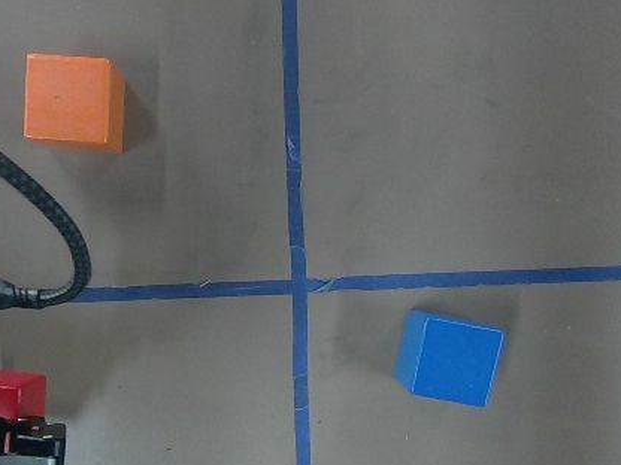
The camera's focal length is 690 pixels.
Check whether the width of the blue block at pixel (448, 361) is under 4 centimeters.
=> Nope
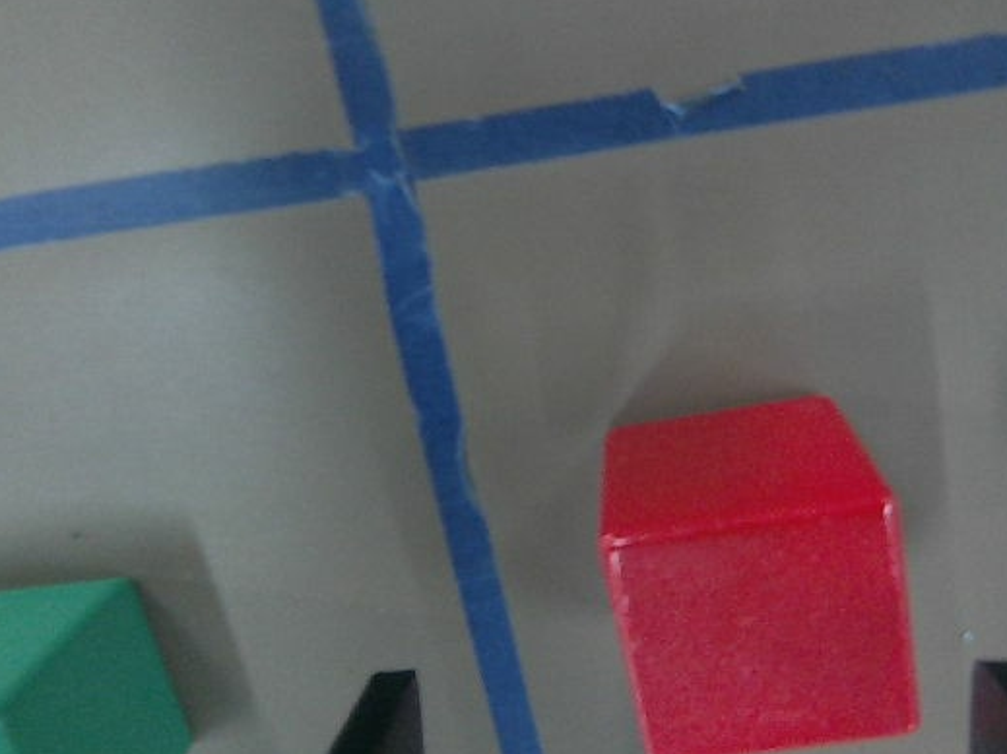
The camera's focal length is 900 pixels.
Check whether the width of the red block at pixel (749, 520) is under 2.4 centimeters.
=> Nope
